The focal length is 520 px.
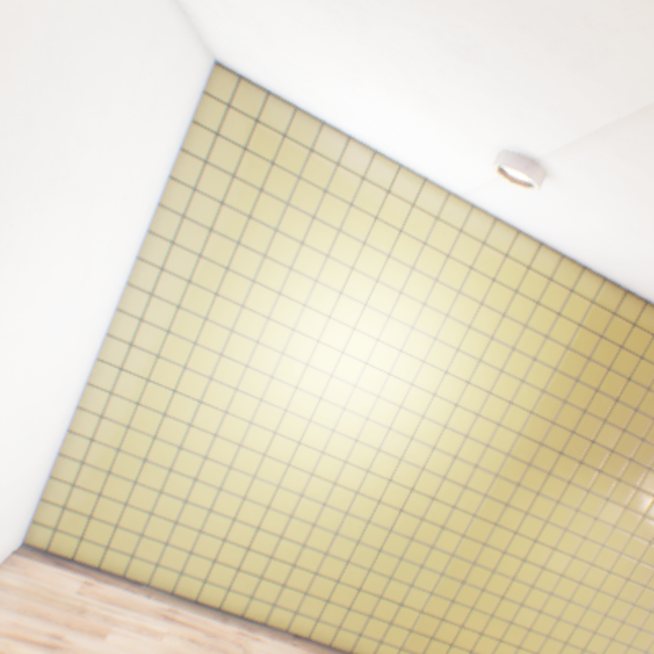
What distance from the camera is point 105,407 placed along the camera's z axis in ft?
15.6

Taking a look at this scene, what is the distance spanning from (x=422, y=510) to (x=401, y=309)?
1951mm

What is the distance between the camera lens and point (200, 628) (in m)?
4.67

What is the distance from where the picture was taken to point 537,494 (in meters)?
4.77

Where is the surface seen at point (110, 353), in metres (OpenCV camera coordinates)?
(-1.77, 0.26, 4.70)

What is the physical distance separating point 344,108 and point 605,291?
2.77 meters

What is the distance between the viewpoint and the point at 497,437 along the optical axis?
185 inches

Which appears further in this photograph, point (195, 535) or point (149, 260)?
point (195, 535)

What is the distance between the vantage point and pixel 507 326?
180 inches

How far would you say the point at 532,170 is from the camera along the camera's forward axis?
107 inches

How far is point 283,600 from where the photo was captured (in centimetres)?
498

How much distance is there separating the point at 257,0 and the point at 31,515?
4440mm

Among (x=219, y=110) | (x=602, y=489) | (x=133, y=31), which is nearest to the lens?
(x=133, y=31)

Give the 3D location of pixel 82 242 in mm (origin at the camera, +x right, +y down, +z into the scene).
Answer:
(-1467, -493, 3554)

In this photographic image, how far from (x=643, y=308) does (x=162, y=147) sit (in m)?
4.22

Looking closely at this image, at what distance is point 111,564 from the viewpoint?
496 centimetres

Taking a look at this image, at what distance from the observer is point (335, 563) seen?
491 cm

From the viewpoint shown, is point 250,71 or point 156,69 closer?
point 156,69

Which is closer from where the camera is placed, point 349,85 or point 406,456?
point 349,85

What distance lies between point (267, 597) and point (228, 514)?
3.12ft

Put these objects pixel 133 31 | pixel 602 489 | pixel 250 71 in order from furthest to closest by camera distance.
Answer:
pixel 602 489, pixel 250 71, pixel 133 31

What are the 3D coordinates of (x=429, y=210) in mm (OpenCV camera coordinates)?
(893, -971, 4458)

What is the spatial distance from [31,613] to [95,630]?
48 centimetres
